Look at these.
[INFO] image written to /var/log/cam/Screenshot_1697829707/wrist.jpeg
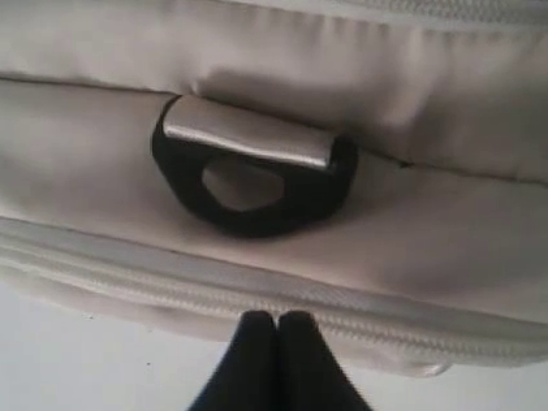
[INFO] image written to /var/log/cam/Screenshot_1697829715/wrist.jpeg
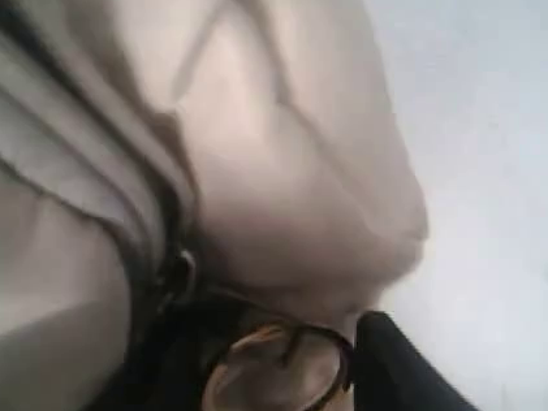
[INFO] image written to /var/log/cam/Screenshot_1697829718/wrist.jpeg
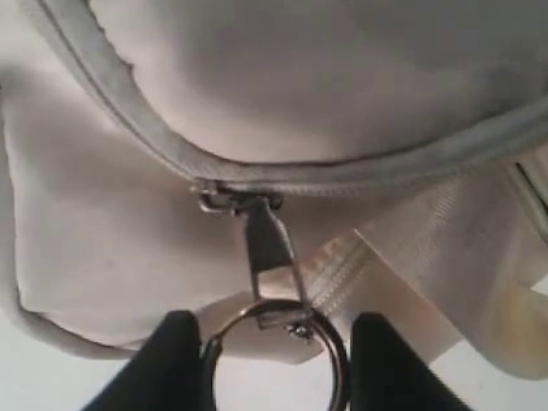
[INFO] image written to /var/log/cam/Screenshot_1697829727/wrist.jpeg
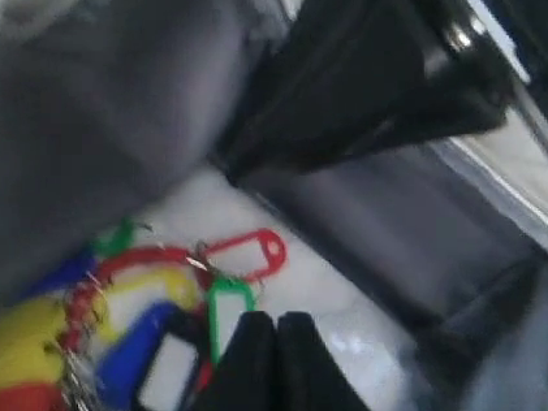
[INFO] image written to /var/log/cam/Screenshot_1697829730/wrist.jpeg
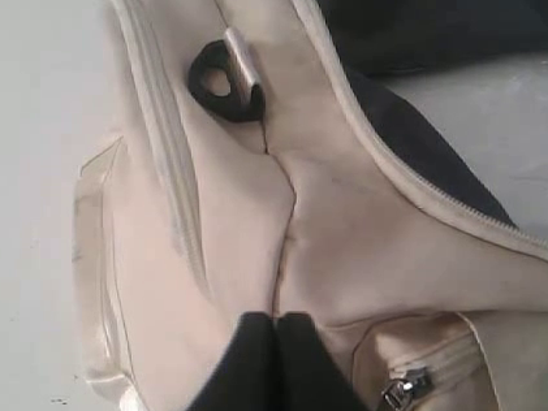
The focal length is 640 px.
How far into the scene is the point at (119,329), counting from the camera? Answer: Maybe 36.0 cm.
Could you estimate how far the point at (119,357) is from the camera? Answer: That's 35.2 cm.
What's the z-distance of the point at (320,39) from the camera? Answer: Depth: 28.8 cm.
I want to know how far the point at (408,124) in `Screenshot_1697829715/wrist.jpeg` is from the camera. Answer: Somewhere near 34.9 cm.
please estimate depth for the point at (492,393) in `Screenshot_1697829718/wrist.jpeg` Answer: About 30.2 cm from the camera.
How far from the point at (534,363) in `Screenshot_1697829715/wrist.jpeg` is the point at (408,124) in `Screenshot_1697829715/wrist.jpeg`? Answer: approx 14.6 cm
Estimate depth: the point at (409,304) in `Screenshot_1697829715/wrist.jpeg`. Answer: Its depth is about 31.2 cm.
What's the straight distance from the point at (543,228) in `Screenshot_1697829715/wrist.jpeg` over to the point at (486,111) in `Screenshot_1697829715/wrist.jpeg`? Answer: approx 7.9 cm
